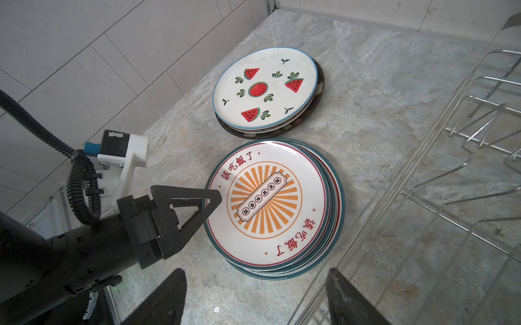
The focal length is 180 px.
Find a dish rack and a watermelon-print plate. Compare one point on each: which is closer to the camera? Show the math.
Dish rack: at (429, 259), depth ≈ 21.3 cm
Watermelon-print plate: at (264, 88), depth ≈ 36.6 cm
Comparison: 21.3 < 36.6
Closer: dish rack
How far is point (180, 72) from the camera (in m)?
0.512
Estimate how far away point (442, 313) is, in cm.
19.2
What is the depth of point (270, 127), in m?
0.313
